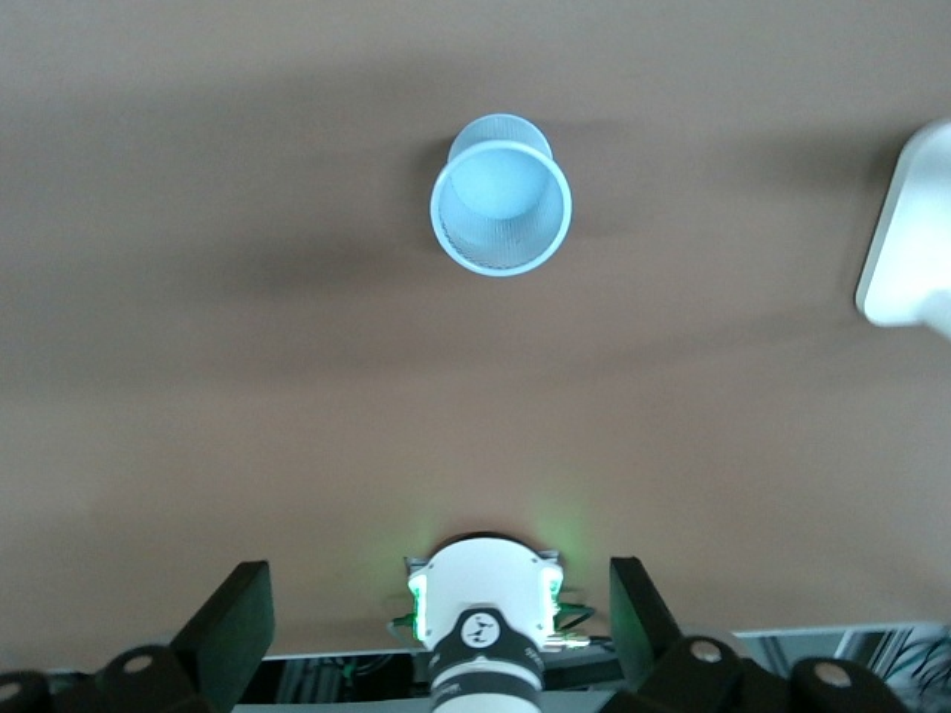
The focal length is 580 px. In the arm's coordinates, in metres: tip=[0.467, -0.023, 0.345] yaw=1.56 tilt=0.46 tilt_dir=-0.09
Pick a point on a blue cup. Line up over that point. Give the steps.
Blue cup: at (502, 198)
Going straight down, the gripper lands at: (474, 199)
Offset right in the picture ≈ 0.023 m
Offset up in the picture ≈ 0.000 m
Picture right, in the arm's axes = (cos(yaw), sin(yaw)) = (cos(1.56), sin(1.56)) = (0.011, 1.000)
Picture up, in the arm's axes = (-sin(yaw), cos(yaw)) = (-1.000, 0.011)
Move = offset right × picture right + offset up × picture up = 0.023 × (0.011, 1.000) + 0.000 × (-1.000, 0.011) = (0.000, 0.023) m
Goal = tip + move = (0.467, -0.023) + (0.000, 0.023) = (0.467, 0.000) m
Length of the move = √(0.000² + 0.023²) = 0.023 m
Lined up to begin with (within 0.02 m)? 0.023 ≥ 0.02, so no
